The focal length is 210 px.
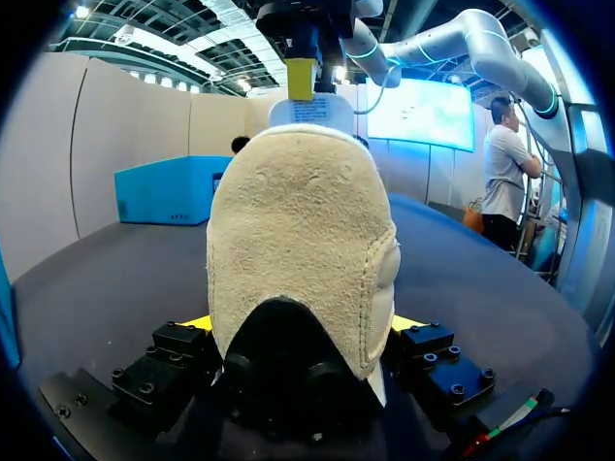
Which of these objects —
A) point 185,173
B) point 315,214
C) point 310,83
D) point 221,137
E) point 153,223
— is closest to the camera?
point 315,214

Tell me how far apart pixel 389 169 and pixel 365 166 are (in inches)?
82.73

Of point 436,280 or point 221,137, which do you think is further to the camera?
point 221,137

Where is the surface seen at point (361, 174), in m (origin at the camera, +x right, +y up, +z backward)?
(0.017, 0.018, -0.063)

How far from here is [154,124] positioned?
145.2 cm

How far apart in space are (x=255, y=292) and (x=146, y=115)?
231.8cm

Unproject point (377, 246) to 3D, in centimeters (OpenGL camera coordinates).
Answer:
(2.2, -0.5, -6.2)

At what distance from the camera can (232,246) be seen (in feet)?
0.211

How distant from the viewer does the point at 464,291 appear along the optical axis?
171 mm

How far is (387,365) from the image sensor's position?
73mm

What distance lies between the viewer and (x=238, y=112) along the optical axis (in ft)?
7.382

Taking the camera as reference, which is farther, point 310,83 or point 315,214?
point 310,83

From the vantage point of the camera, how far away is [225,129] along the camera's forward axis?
87.74 inches

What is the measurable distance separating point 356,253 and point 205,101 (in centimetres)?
275.1

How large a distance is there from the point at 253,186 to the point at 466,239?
447mm

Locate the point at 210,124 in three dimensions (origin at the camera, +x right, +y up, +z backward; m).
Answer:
(-1.190, 1.309, -2.079)

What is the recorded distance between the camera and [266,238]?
61 millimetres

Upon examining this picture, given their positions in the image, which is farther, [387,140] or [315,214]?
[387,140]

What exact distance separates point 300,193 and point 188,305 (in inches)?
6.14

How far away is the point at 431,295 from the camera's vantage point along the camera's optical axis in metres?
0.172

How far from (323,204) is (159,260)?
0.263m

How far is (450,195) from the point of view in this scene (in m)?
1.696

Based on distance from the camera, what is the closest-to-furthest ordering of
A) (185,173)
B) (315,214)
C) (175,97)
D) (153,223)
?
(315,214) < (185,173) < (153,223) < (175,97)
